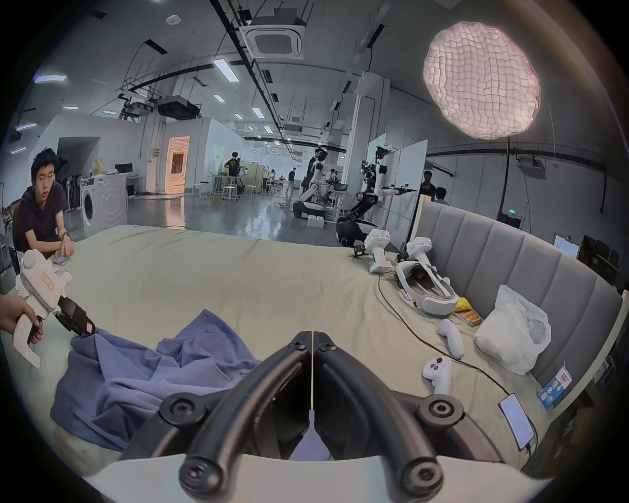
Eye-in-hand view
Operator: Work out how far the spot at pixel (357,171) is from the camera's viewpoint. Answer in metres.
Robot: It's roughly 5.301 metres from the lens.
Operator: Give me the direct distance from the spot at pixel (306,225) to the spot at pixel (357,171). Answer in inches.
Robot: I get 120.6 inches.
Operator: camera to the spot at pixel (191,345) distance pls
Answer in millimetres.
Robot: Its depth is about 282 millimetres.
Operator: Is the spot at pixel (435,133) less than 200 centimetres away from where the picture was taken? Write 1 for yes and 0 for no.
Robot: 0
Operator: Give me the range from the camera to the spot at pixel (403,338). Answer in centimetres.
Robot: Estimated at 40.6 centimetres.
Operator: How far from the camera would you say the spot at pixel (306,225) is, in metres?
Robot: Its depth is about 3.483 metres.
